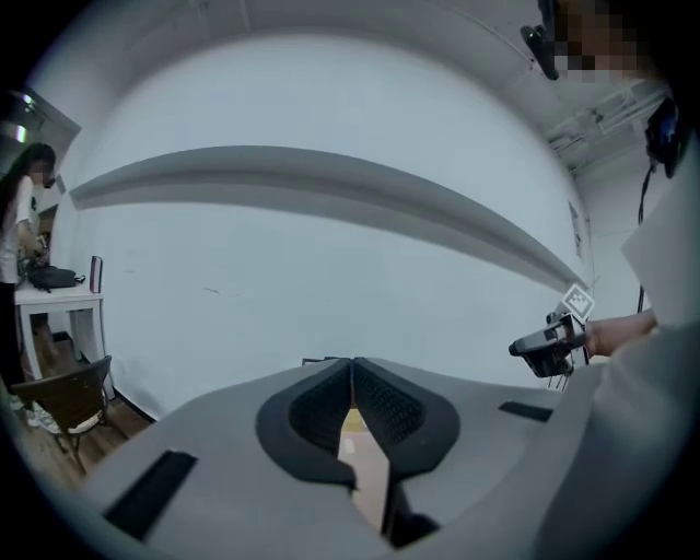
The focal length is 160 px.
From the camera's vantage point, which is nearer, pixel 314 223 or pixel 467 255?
pixel 314 223

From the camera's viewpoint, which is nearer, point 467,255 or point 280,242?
point 280,242

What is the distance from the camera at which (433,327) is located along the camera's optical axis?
642 mm

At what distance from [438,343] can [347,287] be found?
471 mm

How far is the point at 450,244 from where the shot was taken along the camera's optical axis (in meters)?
0.659

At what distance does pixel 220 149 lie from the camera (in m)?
0.396

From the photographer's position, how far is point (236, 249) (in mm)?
549

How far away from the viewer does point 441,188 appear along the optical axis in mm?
498

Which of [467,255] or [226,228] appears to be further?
[467,255]

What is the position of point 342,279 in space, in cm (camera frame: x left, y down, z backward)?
(2.6, 0.1, -59.8)

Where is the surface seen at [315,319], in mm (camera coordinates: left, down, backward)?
(125, 148, -582)

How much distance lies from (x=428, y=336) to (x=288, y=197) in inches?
31.41

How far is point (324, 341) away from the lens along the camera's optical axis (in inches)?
22.94

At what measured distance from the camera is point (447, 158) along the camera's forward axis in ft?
1.611

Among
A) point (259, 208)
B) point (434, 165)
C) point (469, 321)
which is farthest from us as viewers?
point (469, 321)

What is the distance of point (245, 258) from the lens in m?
0.553

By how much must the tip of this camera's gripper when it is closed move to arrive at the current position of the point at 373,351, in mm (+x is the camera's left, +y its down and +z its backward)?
(-83, 227, -495)

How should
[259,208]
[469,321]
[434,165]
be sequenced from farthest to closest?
[469,321], [259,208], [434,165]

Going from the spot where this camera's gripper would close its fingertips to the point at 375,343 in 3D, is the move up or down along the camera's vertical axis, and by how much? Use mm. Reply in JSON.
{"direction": "down", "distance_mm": 196}

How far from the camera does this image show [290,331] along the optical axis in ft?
1.866

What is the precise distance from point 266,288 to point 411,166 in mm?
659

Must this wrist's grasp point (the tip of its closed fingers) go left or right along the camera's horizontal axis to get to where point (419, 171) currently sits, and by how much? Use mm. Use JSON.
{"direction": "right", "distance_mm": 224}

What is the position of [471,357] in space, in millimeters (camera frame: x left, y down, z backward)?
(-608, 390, -669)

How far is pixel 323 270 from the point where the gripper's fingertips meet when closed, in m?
0.498

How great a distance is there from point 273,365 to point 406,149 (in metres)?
0.924

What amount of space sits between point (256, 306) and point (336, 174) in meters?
0.566

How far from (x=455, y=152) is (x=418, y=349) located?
2.715 ft
